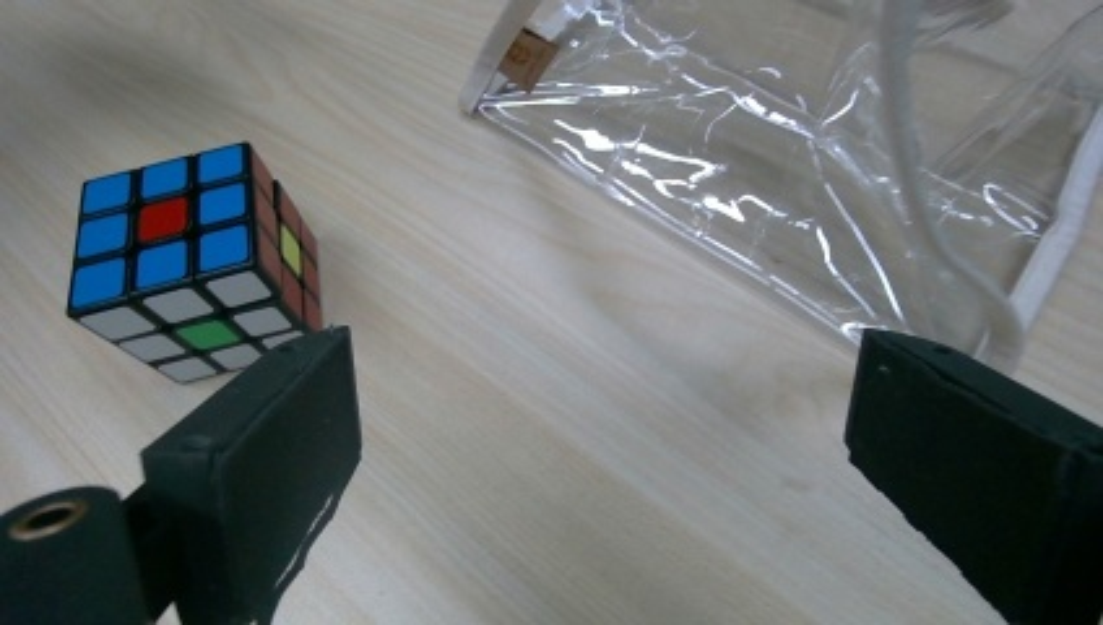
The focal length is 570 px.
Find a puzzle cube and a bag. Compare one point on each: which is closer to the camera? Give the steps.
Puzzle cube: pixel (193, 285), depth ≈ 16.8 cm
Bag: pixel (857, 139), depth ≈ 26.0 cm
Depths: 16.8 < 26.0
Closer: puzzle cube
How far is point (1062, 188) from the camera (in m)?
0.242
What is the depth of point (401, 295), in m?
0.228
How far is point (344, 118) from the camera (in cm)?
28.0
